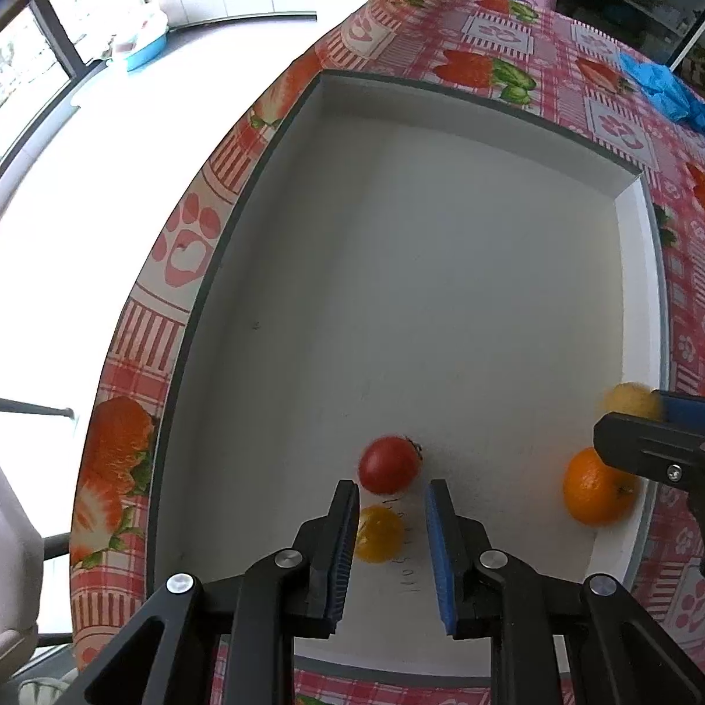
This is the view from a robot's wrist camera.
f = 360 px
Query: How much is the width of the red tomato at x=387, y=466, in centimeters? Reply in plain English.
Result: 2.4 centimetres or so.
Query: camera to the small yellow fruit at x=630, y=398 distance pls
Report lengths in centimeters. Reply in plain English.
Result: Its depth is about 11.7 centimetres.
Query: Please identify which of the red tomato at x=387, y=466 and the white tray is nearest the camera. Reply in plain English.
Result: The red tomato is nearer.
